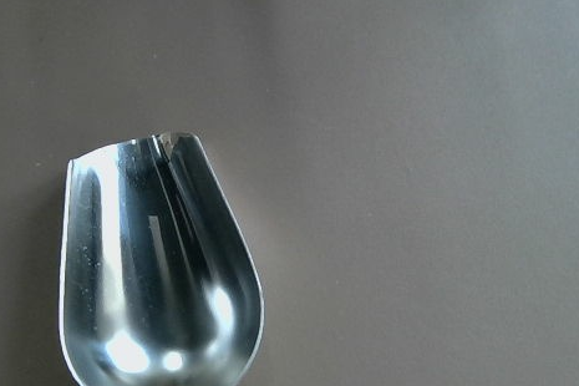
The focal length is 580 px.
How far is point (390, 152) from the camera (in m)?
0.31
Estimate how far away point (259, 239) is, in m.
0.31
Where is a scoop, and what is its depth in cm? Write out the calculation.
Position in the image: (161, 296)
Endpoints: (60, 329), (260, 329)
Span in the image = 260 - 60 = 200 px
True span ~ 9.5 cm
Distance = focal length * true span / span in the image = 580 * 9.5 / 200 = 27.6 cm
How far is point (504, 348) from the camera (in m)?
0.30
